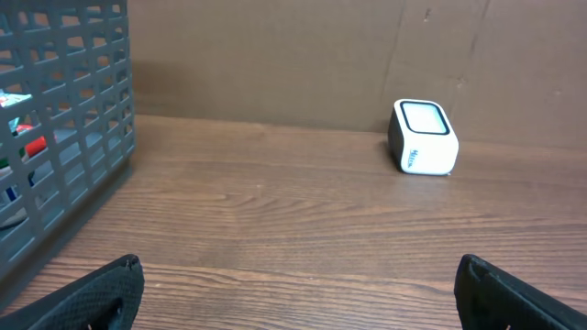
[request] How far away does the spot at [405, 163] sit from the point where this was shot? Reply in plain English.
[reply] That's 47.9 centimetres.
[request] Depth of the spot at [435, 106] from the viewer? Reply in plain English.
[reply] About 52.5 centimetres from the camera.
[request] Does the spot at [318, 258] lie farther from the camera than the spot at [60, 60]?
[reply] Yes.
